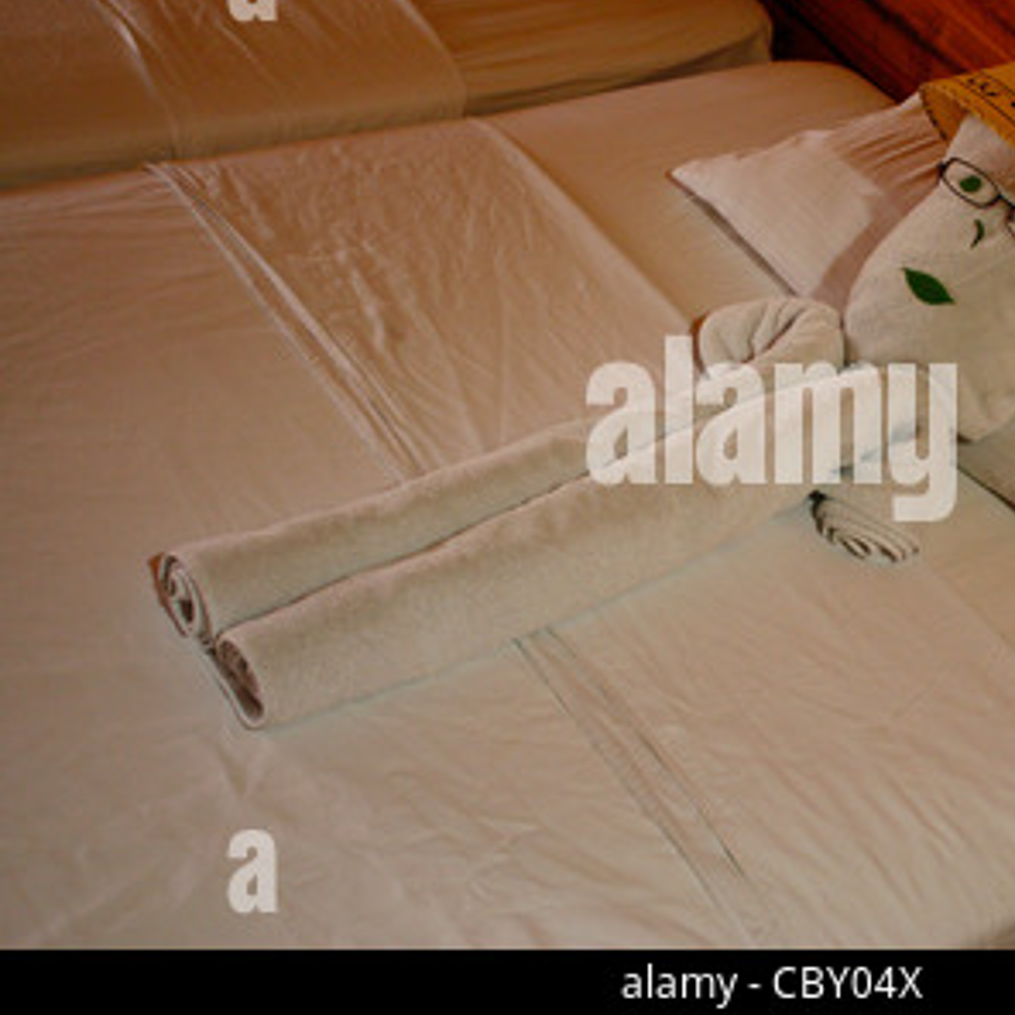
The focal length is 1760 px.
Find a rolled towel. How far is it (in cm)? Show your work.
Position in the image: (454, 492)
Edges: (166, 608), (838, 320)
Apparent size = sqrt((838 - 166)^2 + (608 - 320)^2) = 731 px
True size: about 56.0 cm
Distance from the camera = focal length * true size / apparent size = 1760 * 56.0 / 731 = 134.8 cm
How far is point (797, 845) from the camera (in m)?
1.28
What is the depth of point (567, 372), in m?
1.57
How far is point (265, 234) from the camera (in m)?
1.63
